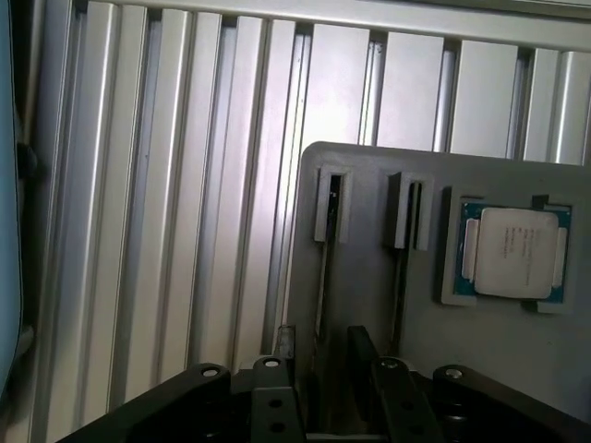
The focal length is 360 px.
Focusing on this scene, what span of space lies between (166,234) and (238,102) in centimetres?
8.1

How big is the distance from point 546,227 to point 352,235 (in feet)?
0.30

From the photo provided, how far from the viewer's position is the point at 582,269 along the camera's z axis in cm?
18.5

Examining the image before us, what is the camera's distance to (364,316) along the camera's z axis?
186 mm

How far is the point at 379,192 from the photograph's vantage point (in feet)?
0.61

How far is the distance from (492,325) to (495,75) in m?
0.13

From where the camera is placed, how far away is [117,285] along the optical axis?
7.70 inches

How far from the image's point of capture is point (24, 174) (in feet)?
0.57

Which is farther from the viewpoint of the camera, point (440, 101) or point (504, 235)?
point (440, 101)

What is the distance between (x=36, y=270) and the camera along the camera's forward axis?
19.5cm

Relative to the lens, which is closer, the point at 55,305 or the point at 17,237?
the point at 17,237

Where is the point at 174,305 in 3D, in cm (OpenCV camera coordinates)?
(-6.5, 4.3, 19.6)

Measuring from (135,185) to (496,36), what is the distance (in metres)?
0.21

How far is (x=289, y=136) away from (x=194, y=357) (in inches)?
5.15

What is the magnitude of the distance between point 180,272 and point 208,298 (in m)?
0.02

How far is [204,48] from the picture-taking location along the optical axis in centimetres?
19.5

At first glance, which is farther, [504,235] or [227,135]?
[227,135]

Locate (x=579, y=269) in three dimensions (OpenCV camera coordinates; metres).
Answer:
(0.147, 0.023, 0.185)

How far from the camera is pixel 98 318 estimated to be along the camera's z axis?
196 mm

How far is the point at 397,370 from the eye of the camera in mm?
102

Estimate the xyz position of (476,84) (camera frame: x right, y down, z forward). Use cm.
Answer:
(9.8, -7.6, 19.4)
